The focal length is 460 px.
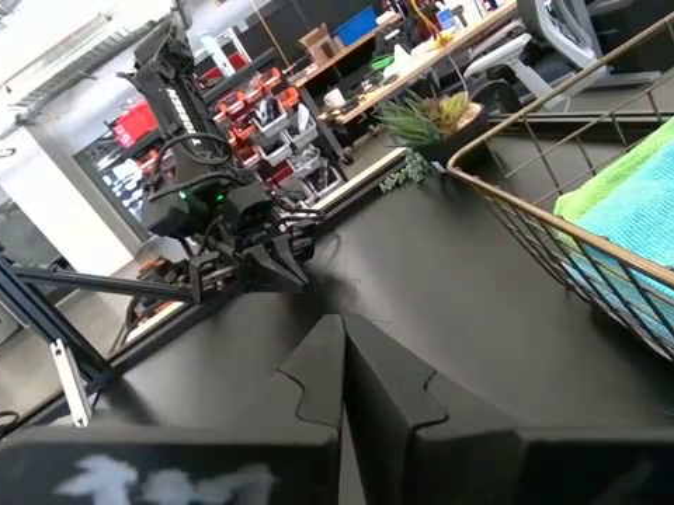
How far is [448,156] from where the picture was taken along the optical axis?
1.956 ft

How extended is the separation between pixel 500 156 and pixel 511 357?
0.35m

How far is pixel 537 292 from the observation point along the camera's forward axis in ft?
1.16

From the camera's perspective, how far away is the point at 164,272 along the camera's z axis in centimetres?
264.6

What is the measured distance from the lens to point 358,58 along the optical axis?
4.12 meters

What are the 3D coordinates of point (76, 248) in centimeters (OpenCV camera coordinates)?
(-306.9, -4.2, 506.3)

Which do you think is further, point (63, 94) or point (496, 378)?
point (63, 94)

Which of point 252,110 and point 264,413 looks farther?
point 252,110

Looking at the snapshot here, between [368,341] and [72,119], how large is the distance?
18.899ft

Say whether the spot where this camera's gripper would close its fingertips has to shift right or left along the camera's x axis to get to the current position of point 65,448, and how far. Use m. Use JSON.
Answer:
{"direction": "left", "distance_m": 0.021}

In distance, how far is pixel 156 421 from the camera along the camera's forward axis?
50.5cm

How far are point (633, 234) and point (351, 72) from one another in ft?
13.97

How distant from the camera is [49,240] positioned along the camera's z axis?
4.96m

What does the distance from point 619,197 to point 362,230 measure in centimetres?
41.6

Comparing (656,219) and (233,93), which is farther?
(233,93)

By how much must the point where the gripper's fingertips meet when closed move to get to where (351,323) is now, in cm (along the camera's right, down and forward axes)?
(0.3, -0.3, -1.0)

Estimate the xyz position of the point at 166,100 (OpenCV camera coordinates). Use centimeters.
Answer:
(-24.3, -21.7, 62.4)

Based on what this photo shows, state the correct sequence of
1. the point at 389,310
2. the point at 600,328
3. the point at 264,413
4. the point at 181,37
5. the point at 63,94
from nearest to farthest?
1. the point at 264,413
2. the point at 600,328
3. the point at 389,310
4. the point at 181,37
5. the point at 63,94

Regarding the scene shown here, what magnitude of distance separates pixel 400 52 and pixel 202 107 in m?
1.81

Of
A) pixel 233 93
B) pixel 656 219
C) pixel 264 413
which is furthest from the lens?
pixel 233 93

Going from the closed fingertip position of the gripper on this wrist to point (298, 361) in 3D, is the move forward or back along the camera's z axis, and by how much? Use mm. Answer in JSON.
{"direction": "back", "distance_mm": 32}

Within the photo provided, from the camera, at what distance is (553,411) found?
264mm

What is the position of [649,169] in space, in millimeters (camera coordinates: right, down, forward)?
(169, -46, 262)

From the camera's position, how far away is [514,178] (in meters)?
0.52

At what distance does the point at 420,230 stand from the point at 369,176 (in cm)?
23.2

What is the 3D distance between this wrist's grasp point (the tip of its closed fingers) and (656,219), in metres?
0.20

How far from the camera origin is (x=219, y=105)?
2002 mm
